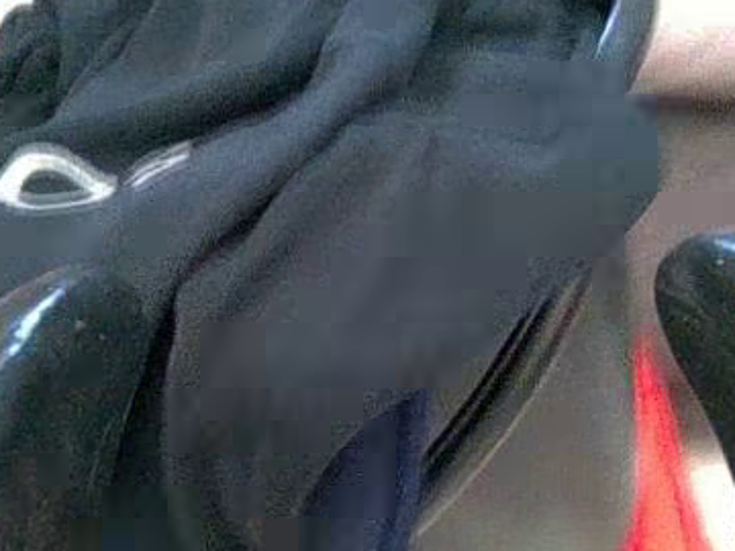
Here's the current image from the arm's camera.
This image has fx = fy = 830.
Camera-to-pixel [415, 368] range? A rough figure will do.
4 in
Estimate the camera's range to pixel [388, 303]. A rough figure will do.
4 in
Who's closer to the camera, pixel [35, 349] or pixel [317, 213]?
pixel [35, 349]
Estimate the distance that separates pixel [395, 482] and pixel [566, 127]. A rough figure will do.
2 in
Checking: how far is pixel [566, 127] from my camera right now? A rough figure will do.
5 in
